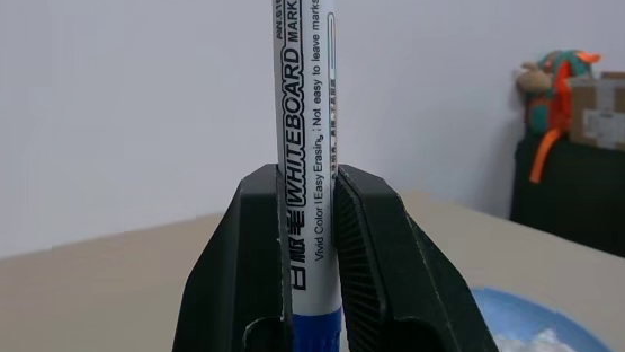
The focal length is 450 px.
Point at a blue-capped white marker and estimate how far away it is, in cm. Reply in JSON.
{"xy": [306, 141], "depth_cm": 8.7}
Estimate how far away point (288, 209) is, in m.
0.09
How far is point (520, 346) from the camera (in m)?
0.40
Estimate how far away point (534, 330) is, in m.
0.42
